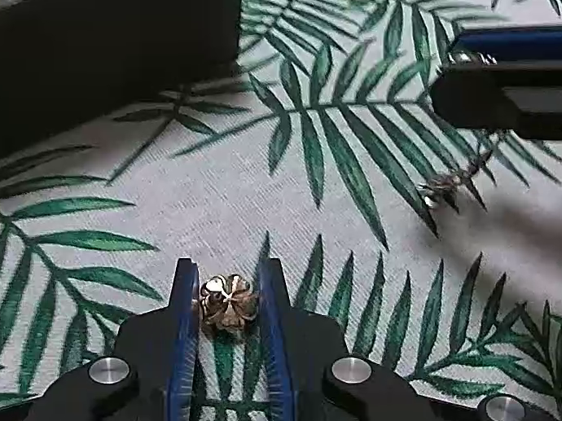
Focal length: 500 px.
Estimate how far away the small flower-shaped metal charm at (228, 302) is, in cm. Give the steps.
Physical span ≈ 1.5 cm
Opposite edges: (228, 275), (228, 331)
Apparent span = 331 − 275 = 56 px
Distance = focal length × physical span ÷ apparent span = 500 × 1.5 ÷ 56 = 13.4 cm
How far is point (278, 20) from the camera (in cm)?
21.3
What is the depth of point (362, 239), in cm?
14.6
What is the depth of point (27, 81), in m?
0.144
